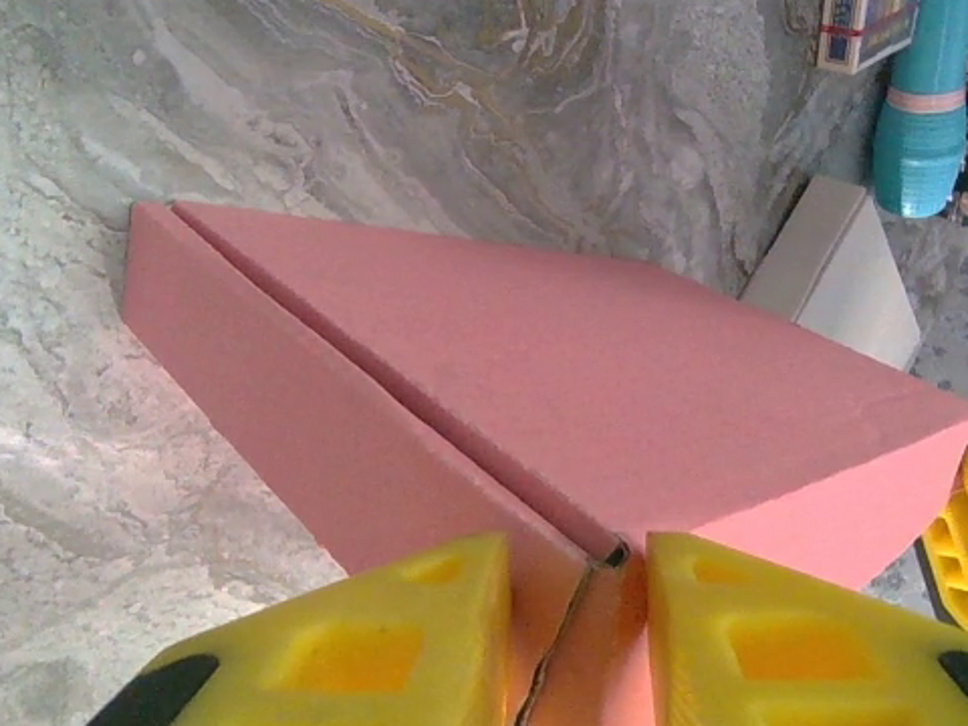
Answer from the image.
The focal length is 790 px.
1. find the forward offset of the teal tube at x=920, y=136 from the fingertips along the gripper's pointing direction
32.0cm
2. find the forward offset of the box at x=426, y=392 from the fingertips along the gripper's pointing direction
2.7cm
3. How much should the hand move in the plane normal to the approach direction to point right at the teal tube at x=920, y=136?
17.6cm right, then 3.5cm down
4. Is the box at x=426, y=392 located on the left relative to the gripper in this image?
yes
